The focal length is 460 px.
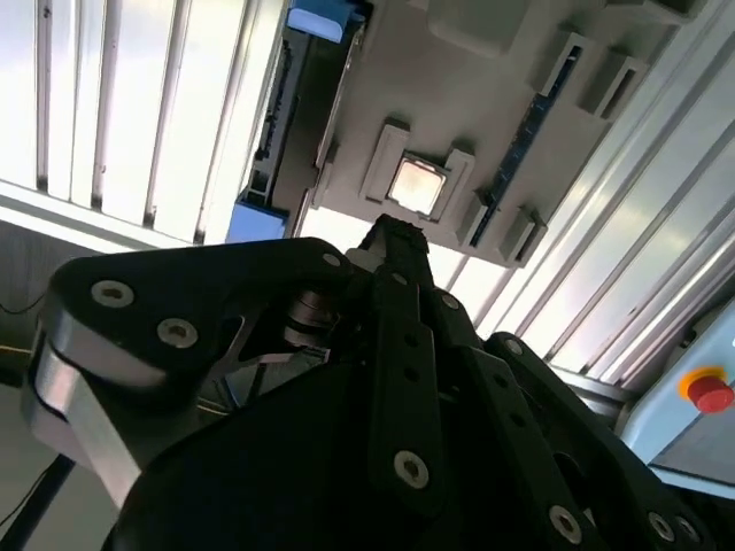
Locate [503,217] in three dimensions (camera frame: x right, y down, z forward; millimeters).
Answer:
(101, -41, 332)

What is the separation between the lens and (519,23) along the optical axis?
0.487 ft

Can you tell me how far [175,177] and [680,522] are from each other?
0.34m

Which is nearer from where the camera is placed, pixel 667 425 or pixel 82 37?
pixel 82 37

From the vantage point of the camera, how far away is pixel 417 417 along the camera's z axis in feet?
0.25

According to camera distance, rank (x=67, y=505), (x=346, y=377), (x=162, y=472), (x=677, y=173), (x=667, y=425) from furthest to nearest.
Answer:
1. (x=67, y=505)
2. (x=667, y=425)
3. (x=677, y=173)
4. (x=346, y=377)
5. (x=162, y=472)

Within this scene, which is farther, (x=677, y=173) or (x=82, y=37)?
(x=677, y=173)

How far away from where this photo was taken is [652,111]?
299mm

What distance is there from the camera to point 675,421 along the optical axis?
397 mm

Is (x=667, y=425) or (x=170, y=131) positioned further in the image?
(x=667, y=425)

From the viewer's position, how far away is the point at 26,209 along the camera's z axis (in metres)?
0.35

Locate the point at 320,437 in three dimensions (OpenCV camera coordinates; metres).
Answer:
(-0.007, 0.026, 0.071)

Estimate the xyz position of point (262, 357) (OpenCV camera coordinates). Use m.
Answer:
(-0.024, 0.020, 0.106)

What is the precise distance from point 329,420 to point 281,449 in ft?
0.04

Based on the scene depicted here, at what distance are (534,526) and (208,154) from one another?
319 millimetres

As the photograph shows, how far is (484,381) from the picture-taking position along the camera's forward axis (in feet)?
0.30

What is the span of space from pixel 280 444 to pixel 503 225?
0.976 ft

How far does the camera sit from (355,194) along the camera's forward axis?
1.071ft

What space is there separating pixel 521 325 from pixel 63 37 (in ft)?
1.30

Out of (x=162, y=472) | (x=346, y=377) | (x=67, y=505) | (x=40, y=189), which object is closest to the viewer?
(x=162, y=472)

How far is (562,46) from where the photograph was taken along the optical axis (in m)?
0.26

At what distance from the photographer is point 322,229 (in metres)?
0.35

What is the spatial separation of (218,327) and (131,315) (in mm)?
14
